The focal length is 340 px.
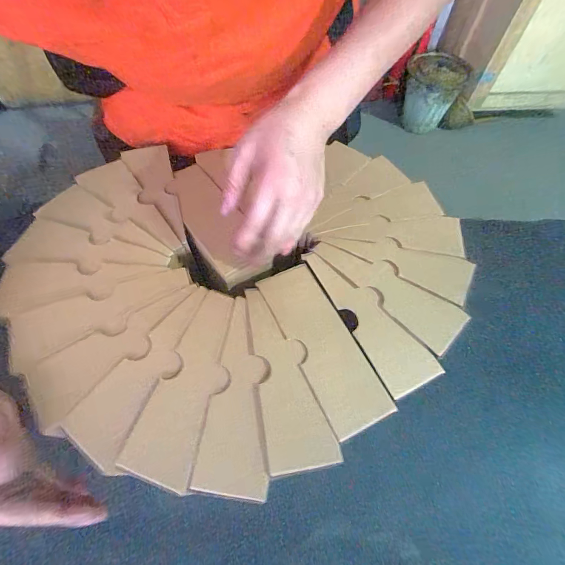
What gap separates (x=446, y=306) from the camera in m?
0.332

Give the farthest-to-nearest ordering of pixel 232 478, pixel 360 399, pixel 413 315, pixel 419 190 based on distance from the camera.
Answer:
pixel 419 190 → pixel 413 315 → pixel 360 399 → pixel 232 478

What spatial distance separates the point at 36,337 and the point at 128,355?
0.084 meters

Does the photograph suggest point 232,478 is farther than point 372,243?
No

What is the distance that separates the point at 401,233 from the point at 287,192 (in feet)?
0.531

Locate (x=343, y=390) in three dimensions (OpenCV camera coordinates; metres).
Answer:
(0.051, 0.092, 0.287)

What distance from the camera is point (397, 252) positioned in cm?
36.1

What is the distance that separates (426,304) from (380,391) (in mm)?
102

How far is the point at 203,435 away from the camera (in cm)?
26.5

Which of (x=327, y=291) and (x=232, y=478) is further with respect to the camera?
(x=327, y=291)

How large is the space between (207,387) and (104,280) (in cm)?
15.0

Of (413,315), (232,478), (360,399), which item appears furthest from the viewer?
(413,315)

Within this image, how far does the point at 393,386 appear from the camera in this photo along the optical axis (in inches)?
11.47

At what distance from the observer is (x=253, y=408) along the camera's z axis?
0.908 ft

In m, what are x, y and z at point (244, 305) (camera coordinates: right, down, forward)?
(-0.036, 0.022, 0.322)

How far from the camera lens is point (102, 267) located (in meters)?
0.336

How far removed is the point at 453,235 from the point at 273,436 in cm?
28.4

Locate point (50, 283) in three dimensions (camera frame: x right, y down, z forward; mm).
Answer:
(-222, 1, 324)

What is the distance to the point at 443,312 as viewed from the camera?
32.9 centimetres

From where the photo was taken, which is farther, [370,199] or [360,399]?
[370,199]

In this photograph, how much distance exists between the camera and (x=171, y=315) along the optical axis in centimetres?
31.2

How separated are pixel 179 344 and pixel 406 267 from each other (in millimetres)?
236

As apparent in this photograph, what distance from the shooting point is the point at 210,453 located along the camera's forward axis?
0.853ft
